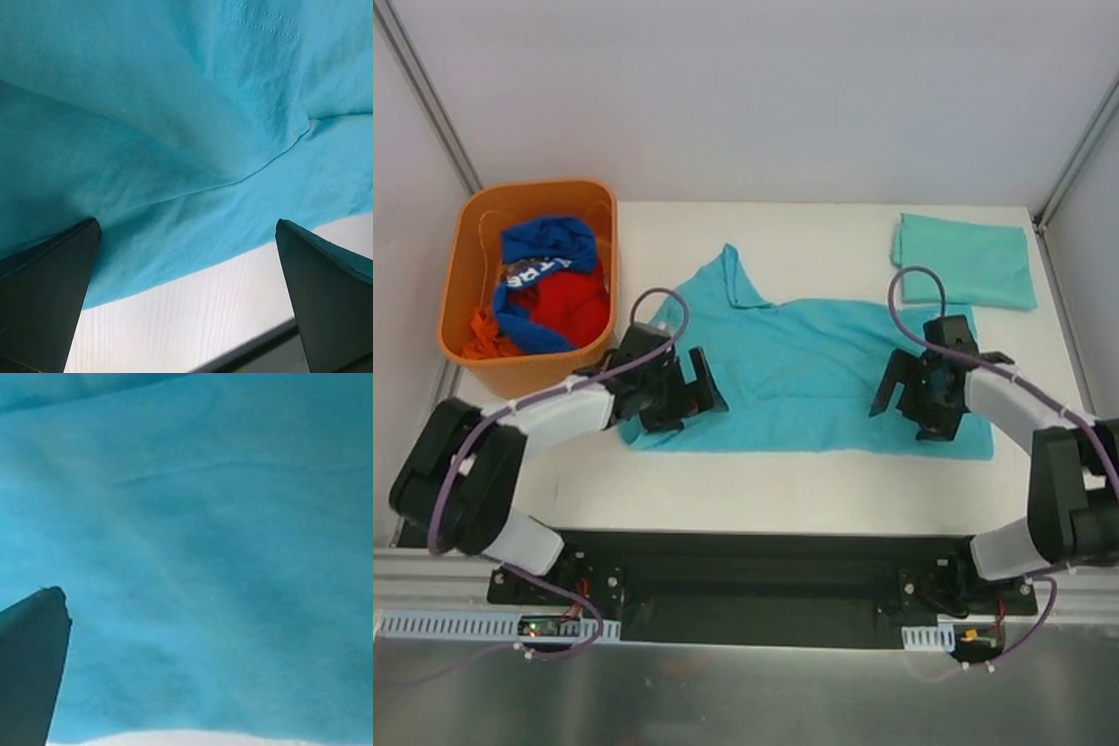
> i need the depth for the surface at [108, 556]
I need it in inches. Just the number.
7.2
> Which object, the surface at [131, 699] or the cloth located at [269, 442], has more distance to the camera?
surface at [131, 699]
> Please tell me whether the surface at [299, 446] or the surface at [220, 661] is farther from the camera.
surface at [220, 661]
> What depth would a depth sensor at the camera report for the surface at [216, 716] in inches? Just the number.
8.1
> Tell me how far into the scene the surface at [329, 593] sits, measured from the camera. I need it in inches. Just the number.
6.5
